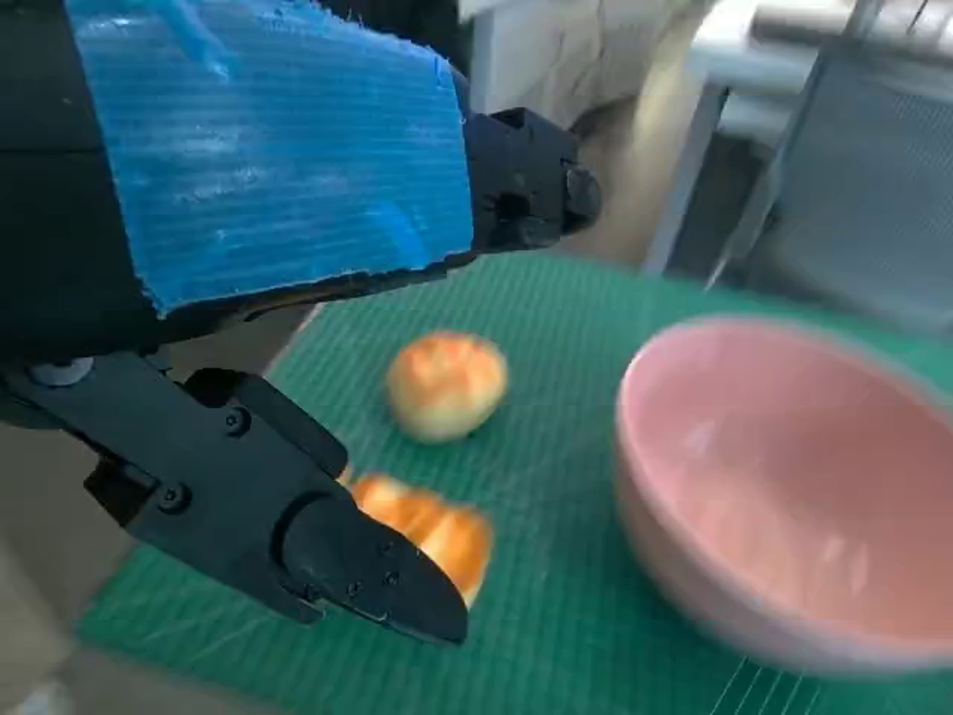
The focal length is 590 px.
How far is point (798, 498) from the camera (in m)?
0.35
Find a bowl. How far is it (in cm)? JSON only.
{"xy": [785, 469], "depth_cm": 36.6}
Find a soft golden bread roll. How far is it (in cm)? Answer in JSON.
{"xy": [448, 379], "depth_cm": 36.0}
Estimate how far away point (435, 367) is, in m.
0.36
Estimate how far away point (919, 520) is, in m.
0.31
